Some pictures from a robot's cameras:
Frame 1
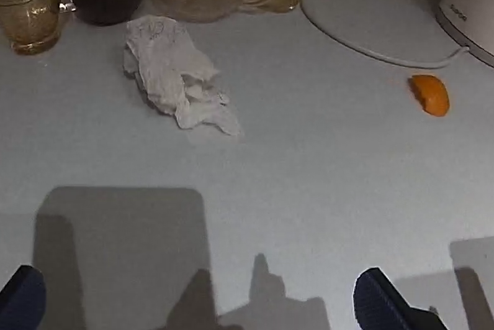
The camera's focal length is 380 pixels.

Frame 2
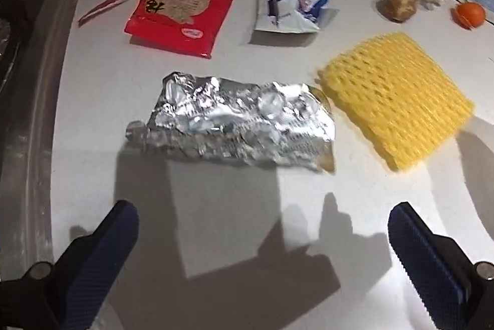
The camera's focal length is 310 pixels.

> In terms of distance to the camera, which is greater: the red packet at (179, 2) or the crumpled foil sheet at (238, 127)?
My answer is the red packet.
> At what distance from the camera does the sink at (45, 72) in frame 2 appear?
209 millimeters, roughly.
